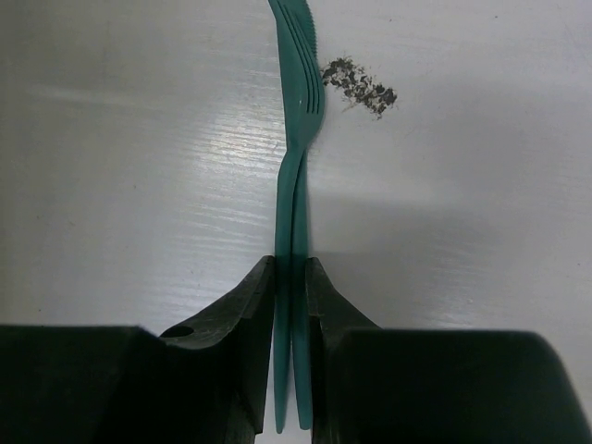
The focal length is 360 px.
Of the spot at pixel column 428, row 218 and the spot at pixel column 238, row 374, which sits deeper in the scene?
The spot at pixel column 428, row 218
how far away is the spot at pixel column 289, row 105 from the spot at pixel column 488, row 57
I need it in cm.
About 7.5cm
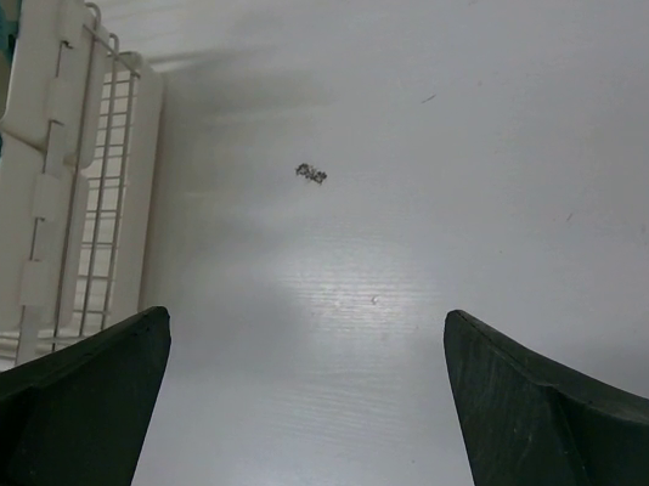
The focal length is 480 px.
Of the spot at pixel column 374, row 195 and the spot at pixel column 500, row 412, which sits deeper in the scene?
The spot at pixel column 374, row 195
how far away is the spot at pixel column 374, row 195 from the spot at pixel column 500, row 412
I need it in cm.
About 30.2cm
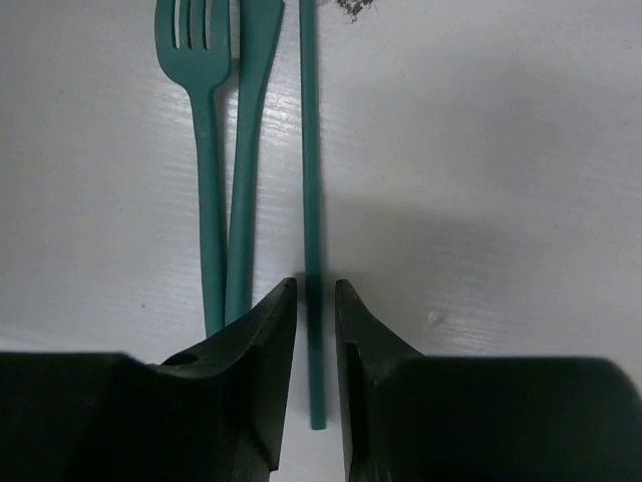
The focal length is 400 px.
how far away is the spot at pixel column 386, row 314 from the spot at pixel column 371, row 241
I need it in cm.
About 3.0cm
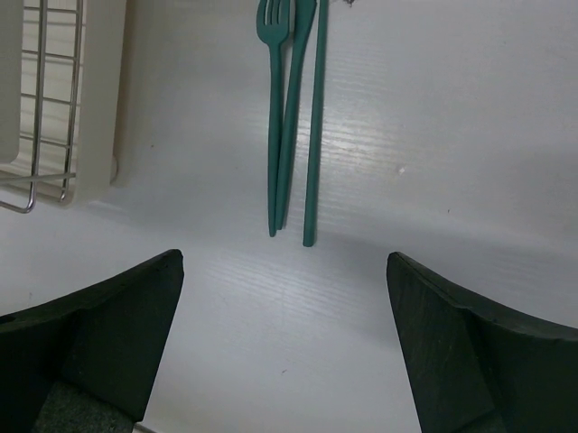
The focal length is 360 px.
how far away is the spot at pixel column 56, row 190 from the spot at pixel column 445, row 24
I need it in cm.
About 28.1cm
